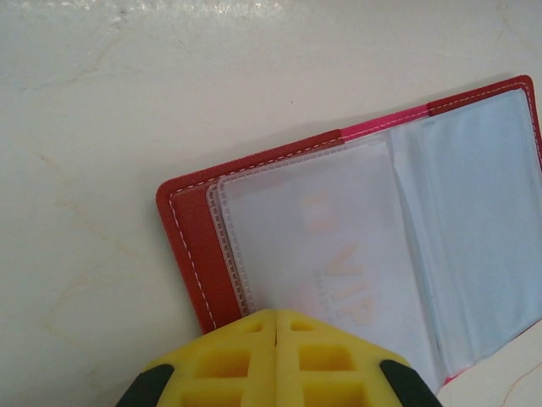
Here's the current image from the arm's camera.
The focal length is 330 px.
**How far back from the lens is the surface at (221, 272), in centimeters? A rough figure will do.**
9 centimeters.

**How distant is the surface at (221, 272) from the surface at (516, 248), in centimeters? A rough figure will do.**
Close to 13 centimeters.

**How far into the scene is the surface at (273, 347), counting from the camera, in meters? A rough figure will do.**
Looks like 0.07 meters.

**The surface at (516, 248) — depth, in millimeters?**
The surface at (516, 248) sits about 138 millimeters away.

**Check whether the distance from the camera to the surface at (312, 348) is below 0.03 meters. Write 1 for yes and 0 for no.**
0

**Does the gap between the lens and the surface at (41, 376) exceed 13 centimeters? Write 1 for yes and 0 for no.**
0

